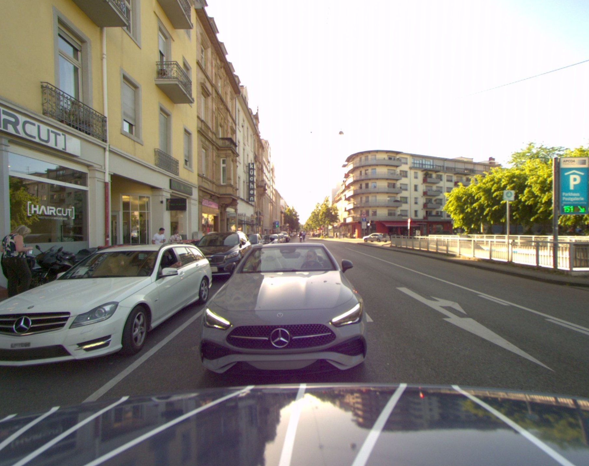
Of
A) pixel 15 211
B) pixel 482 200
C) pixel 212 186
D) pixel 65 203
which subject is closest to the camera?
pixel 65 203

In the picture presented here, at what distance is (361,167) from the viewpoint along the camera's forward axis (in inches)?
2457

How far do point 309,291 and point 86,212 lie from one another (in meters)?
9.27

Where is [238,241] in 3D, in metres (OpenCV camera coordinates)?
(-2.11, 0.32, 11.24)

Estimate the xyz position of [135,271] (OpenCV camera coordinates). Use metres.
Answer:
(-3.43, 0.85, 6.51)

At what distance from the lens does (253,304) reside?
10.9ft

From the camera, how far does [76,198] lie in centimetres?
953

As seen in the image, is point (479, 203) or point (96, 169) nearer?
point (96, 169)

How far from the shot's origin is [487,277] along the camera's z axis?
35.0ft

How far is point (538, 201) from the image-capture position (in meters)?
23.7

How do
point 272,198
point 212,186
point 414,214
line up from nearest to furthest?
point 212,186 → point 414,214 → point 272,198

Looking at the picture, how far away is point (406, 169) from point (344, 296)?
6529 centimetres

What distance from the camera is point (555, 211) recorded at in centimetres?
999

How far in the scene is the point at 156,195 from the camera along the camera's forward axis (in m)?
14.5

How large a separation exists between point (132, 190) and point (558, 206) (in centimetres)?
1694

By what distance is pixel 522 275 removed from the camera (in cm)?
1041

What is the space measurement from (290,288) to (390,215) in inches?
2338

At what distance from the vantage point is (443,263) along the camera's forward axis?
15.1 metres

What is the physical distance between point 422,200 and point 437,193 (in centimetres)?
375

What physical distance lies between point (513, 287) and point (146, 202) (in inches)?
685

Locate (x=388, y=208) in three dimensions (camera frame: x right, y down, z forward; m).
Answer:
(19.50, -4.99, 60.97)

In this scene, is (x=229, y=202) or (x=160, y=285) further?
(x=229, y=202)

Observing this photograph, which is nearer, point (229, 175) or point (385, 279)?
point (385, 279)
